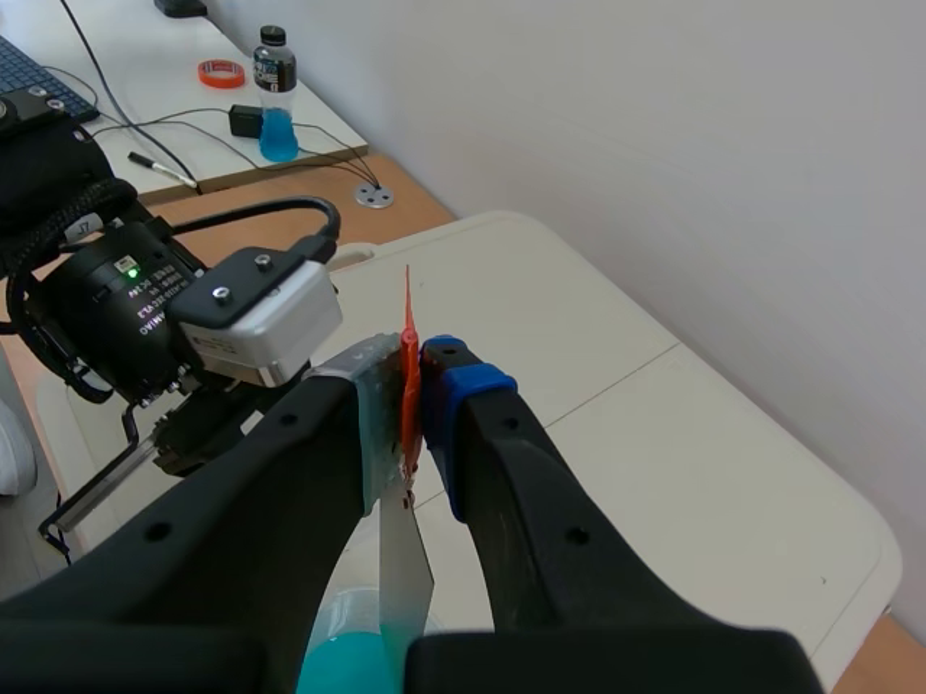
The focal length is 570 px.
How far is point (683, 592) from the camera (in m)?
0.425
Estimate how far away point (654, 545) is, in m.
0.449
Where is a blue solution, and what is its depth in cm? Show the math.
Position in the image: (278, 136)
Endpoints: (278, 109), (278, 161)
Span in the image = 161 − 109 = 52 px
True span ≈ 9.3 cm
Distance from the camera = focal length × true span ÷ span in the image = 570 × 9.3 ÷ 52 = 101.9 cm
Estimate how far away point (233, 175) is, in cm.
101.4
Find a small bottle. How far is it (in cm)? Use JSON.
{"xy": [275, 61], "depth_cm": 93.0}
